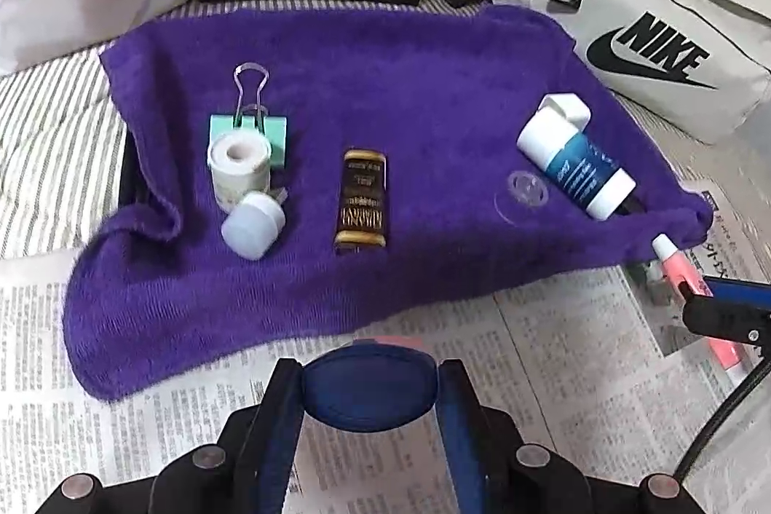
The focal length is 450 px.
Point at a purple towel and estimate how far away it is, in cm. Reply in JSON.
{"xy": [434, 92], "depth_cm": 29.6}
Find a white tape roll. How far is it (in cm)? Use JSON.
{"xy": [236, 158], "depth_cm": 19.8}
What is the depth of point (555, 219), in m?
0.251
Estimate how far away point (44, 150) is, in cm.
21.8
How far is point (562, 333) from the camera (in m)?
0.214
